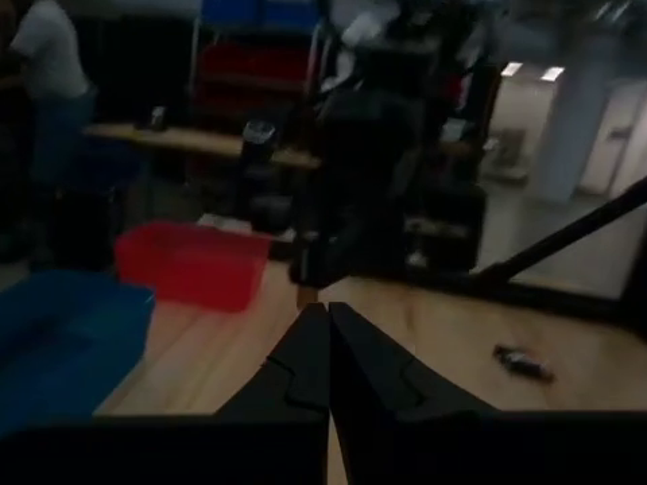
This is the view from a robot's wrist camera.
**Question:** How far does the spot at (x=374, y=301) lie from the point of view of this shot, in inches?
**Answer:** 25.5 inches, roughly.

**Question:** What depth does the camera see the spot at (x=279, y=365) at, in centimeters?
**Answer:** Estimated at 7.0 centimeters.

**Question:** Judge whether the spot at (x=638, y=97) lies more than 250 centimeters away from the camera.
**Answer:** yes

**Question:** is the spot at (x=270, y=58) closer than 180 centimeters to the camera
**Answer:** no

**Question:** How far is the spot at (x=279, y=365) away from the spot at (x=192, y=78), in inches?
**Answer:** Roughly 161.3 inches in a straight line.

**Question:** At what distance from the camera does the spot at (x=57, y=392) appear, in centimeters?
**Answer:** It's 29.2 centimeters away.

